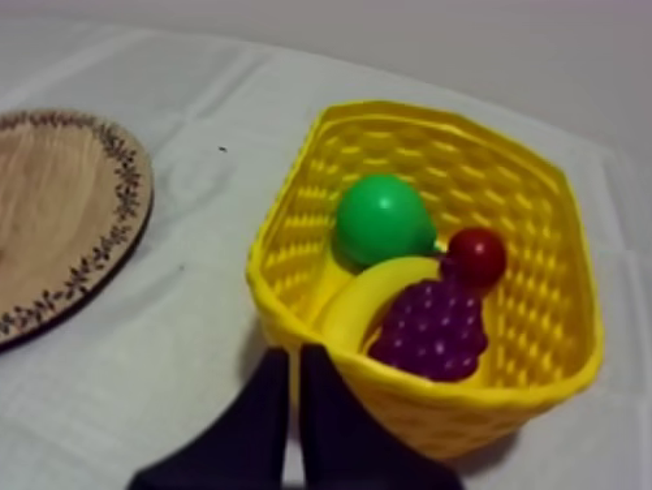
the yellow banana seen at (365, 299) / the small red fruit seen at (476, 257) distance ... 9.7 cm
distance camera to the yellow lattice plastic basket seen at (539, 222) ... 34.3 cm
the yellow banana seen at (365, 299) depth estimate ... 31.4 cm
